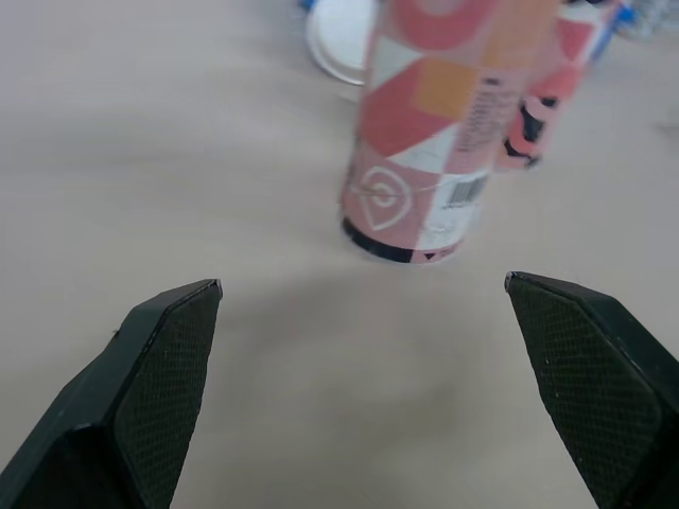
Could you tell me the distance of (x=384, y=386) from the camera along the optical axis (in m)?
0.132

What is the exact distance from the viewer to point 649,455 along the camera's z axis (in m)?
0.058

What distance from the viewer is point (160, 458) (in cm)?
6.8

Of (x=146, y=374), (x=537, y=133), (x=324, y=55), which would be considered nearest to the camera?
(x=146, y=374)

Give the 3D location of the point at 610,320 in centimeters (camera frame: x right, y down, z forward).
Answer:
(4.6, 1.1, 7.0)

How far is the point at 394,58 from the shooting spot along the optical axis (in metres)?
0.144

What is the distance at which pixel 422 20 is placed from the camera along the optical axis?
133 millimetres

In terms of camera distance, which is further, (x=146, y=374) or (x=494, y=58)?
(x=494, y=58)

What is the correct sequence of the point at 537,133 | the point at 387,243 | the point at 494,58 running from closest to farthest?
the point at 494,58
the point at 387,243
the point at 537,133

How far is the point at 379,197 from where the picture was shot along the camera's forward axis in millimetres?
181

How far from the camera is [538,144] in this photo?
265mm

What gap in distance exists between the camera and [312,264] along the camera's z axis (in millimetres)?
188

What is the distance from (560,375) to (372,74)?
12.2cm

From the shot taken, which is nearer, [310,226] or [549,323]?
[549,323]

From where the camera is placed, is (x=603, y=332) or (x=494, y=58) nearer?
(x=603, y=332)

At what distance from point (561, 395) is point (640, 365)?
0.070 ft

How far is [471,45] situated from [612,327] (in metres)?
0.103

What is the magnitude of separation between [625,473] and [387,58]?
0.441ft

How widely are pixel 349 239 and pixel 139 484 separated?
15.4 cm

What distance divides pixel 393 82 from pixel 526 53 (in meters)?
0.046

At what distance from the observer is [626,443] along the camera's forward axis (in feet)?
0.204

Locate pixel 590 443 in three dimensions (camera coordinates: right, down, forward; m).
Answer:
(0.043, 0.033, 0.071)

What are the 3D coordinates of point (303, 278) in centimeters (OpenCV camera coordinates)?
(-1.6, 1.0, 18.0)
